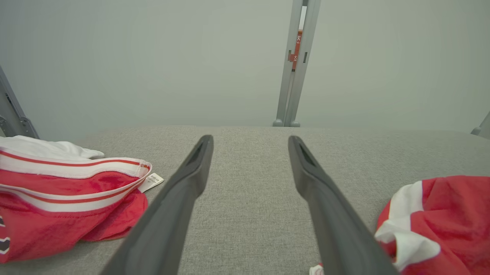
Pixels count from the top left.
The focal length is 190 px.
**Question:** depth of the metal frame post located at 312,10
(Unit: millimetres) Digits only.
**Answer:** 555

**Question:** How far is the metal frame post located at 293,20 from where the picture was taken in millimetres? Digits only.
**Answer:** 574

